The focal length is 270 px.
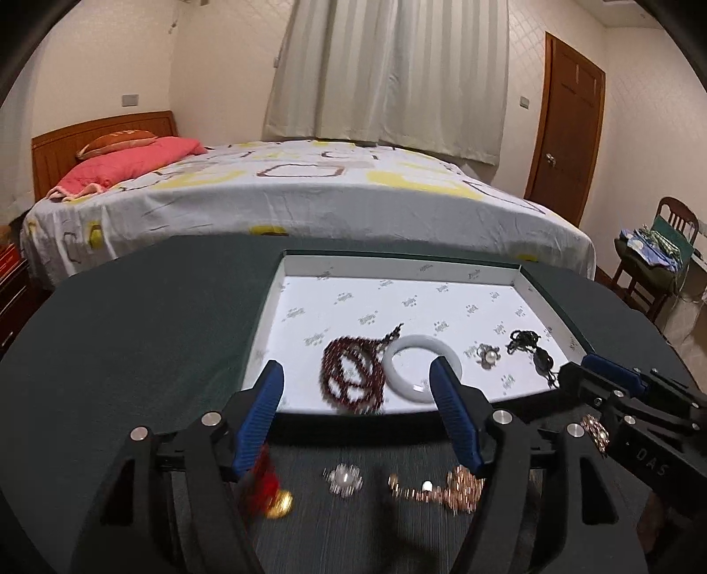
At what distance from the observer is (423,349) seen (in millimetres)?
243

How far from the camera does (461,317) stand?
28.7 cm

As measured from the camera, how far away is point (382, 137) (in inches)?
62.82

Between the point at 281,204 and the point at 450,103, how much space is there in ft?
5.379

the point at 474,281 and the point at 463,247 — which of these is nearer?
the point at 474,281

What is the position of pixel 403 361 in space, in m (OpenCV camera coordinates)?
(0.040, 0.056, 0.229)

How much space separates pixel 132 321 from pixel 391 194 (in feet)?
1.550

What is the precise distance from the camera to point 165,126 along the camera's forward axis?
134.5 cm

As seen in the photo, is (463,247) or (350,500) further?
(463,247)

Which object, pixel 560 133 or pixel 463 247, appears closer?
pixel 463 247

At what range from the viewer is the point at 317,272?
1.074 ft

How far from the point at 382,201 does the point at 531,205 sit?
50.9 centimetres

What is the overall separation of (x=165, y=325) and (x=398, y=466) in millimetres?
264

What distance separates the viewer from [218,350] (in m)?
0.223

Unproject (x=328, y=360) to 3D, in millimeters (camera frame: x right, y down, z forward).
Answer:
(-23, 52, 215)

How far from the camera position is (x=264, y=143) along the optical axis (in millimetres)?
1569

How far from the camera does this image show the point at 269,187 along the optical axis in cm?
48.7

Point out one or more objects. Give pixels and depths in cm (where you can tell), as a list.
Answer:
- pearl ring (485, 353)
- bed (309, 194): 48.9 cm
- red-tasselled gold charm (269, 489): 12.4 cm
- wooden door (565, 146): 149.1 cm
- white jade bangle (422, 366)
- white-lined tray (309, 265): 32.3 cm
